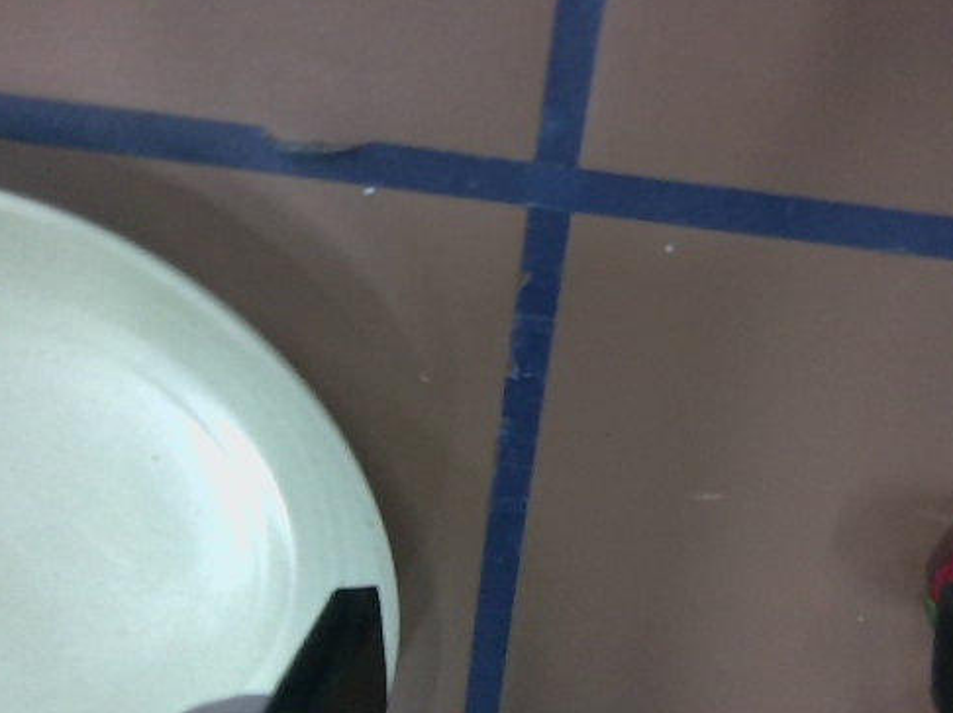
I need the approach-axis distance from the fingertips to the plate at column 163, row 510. 60 millimeters
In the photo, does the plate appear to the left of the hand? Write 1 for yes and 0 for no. 1
